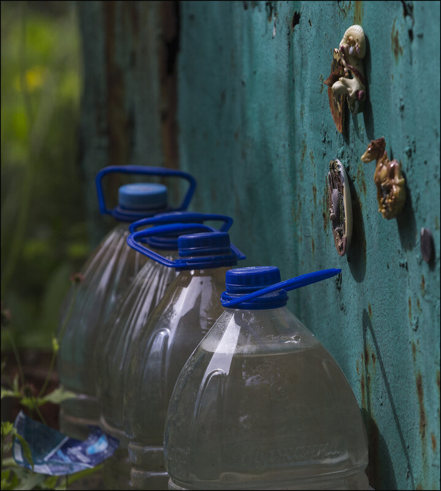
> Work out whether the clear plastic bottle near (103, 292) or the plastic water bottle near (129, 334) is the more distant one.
clear plastic bottle
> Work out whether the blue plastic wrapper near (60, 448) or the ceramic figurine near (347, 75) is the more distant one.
blue plastic wrapper
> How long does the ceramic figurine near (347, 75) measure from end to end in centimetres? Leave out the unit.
7.6
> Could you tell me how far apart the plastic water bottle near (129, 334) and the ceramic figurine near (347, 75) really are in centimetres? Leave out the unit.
33.6
